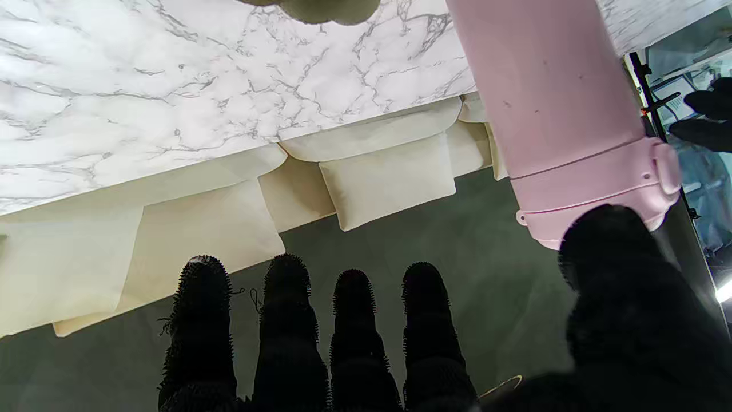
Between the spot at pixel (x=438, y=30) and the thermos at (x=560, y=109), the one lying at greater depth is the spot at pixel (x=438, y=30).
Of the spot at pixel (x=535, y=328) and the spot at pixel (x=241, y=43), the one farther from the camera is the spot at pixel (x=535, y=328).
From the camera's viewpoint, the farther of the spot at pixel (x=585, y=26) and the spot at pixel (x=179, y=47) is the spot at pixel (x=179, y=47).
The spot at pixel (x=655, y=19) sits 20.3 inches from the camera.
